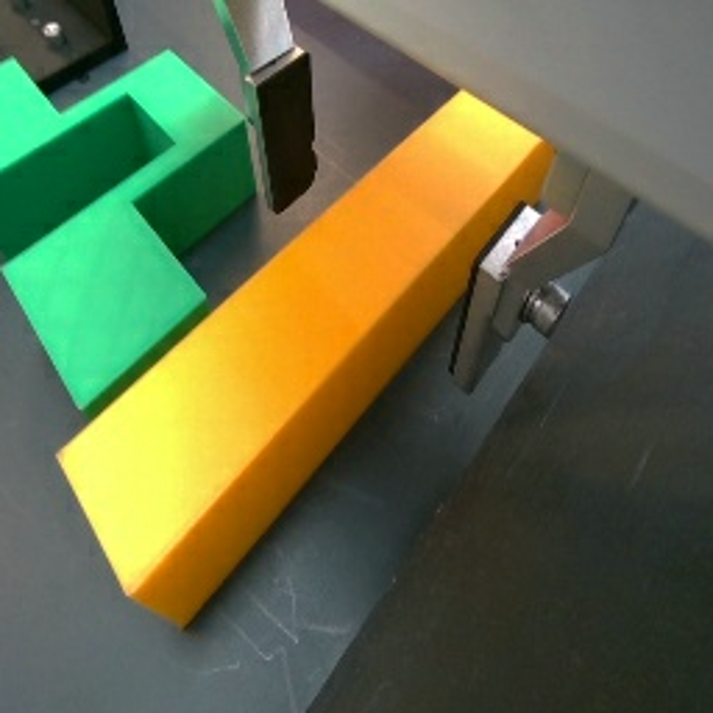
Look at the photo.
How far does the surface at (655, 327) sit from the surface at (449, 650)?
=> 9.4 cm
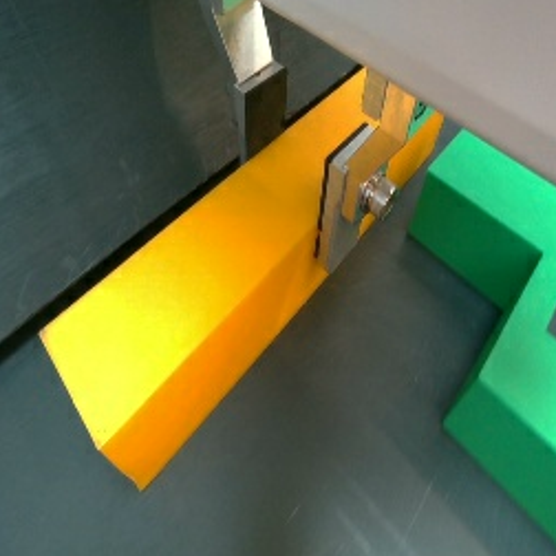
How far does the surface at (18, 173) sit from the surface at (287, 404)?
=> 12.7 cm
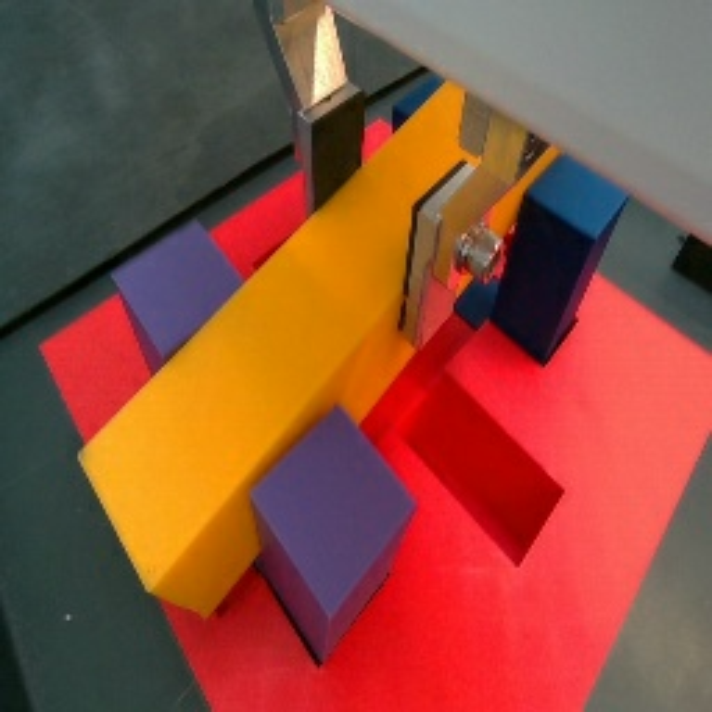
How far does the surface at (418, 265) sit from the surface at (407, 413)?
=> 9.3 cm
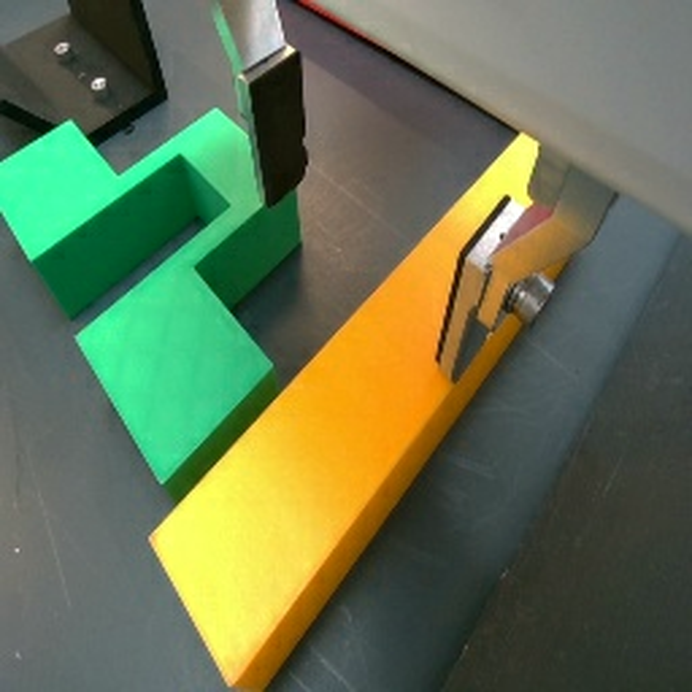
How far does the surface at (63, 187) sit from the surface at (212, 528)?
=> 14.8 cm
